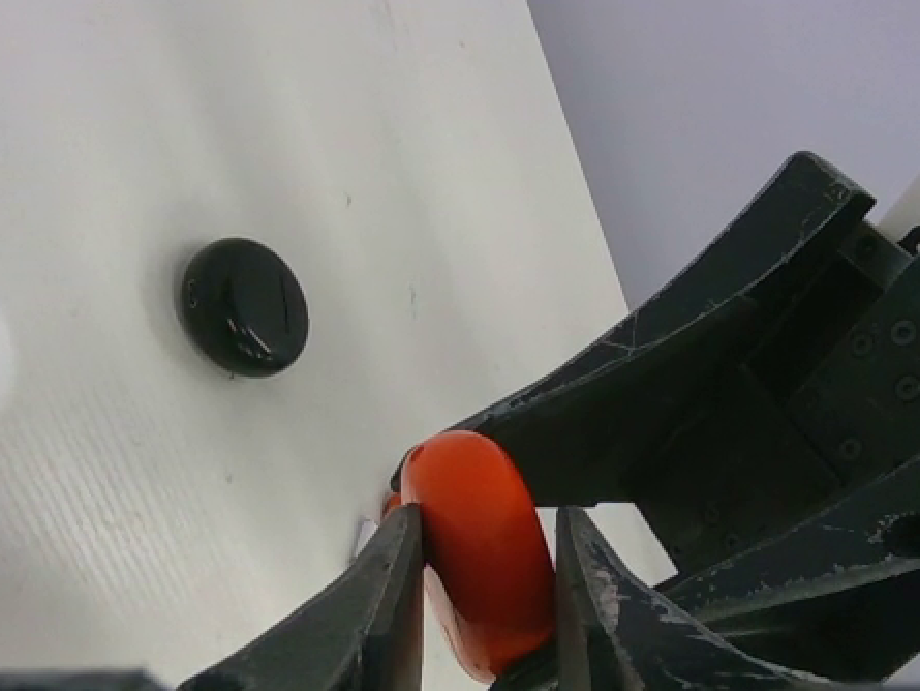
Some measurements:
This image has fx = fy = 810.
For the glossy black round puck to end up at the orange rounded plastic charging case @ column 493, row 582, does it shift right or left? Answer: right
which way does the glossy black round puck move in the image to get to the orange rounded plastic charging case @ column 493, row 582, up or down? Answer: down
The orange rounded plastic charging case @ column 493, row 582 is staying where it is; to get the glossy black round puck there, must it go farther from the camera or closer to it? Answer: closer
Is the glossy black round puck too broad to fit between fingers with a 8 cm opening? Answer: no
